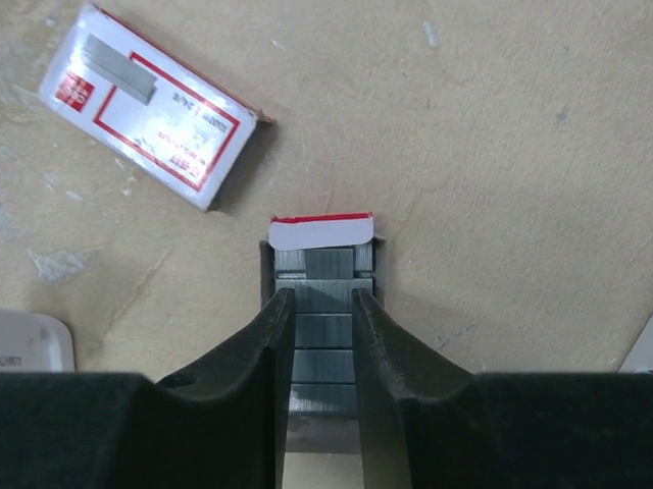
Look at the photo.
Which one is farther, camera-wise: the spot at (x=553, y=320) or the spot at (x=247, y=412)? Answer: The spot at (x=553, y=320).
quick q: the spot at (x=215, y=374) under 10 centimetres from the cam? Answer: Yes.
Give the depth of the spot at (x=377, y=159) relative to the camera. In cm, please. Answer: 15.8 centimetres.
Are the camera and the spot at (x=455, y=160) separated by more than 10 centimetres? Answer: Yes.
